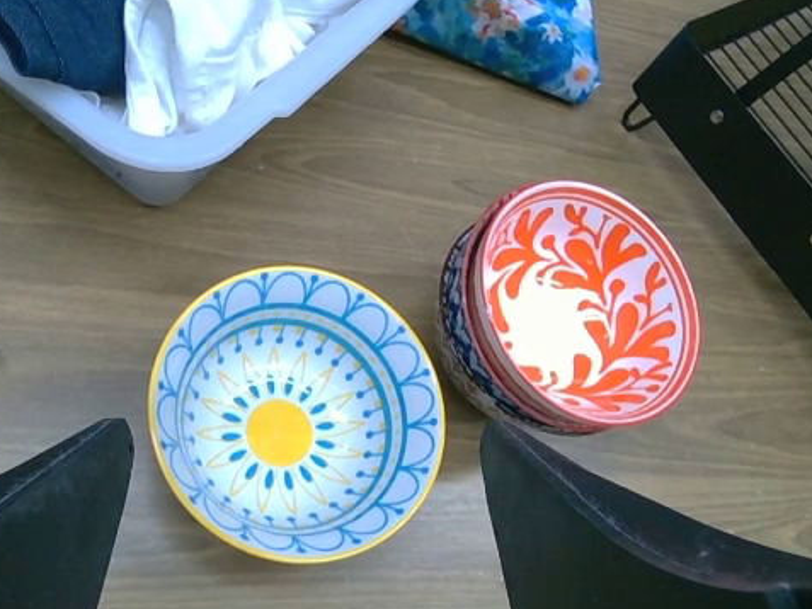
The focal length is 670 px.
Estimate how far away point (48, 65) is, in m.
0.230
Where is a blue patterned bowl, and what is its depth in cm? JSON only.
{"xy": [462, 335], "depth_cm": 29.2}
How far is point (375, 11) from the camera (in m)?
0.297
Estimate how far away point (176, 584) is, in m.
0.295
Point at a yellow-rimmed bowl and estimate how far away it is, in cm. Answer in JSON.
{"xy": [295, 434], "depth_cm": 30.6}
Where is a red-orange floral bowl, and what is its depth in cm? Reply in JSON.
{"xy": [576, 301], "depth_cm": 34.0}
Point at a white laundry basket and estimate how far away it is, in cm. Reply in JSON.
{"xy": [40, 106], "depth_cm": 24.4}
